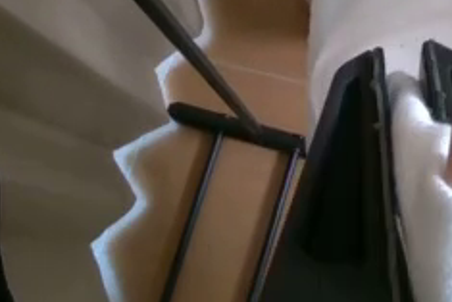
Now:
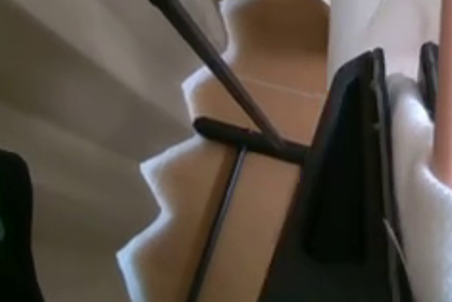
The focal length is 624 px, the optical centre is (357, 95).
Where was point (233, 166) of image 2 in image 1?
[210, 152]
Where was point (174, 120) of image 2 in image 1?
[147, 106]
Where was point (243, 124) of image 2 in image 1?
[219, 109]
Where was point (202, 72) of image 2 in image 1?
[175, 57]
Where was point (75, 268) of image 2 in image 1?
[48, 261]
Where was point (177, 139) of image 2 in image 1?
[152, 126]
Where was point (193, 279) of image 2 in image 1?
[170, 268]
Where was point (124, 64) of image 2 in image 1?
[94, 50]
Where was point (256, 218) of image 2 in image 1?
[234, 205]
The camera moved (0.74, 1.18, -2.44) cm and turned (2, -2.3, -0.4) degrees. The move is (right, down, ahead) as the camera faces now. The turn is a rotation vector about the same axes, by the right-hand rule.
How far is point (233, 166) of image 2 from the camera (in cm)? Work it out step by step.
In image 1: (210, 152)
Lens distortion: small
Corrected for the turn = (210, 152) rotated by (-2, 2.3, 0.4) degrees = (235, 173)
Parallax in y = 173 - 166 = 7 px, too small to triangulate
Depth by eye ~ 134.6 cm
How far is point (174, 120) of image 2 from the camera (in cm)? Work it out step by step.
In image 1: (147, 106)
Lens distortion: small
Corrected for the turn = (147, 106) rotated by (-2, 2.3, 0.4) degrees = (174, 126)
Parallax in y = 126 - 120 = 6 px, too small to triangulate
Depth by eye ~ 124.5 cm
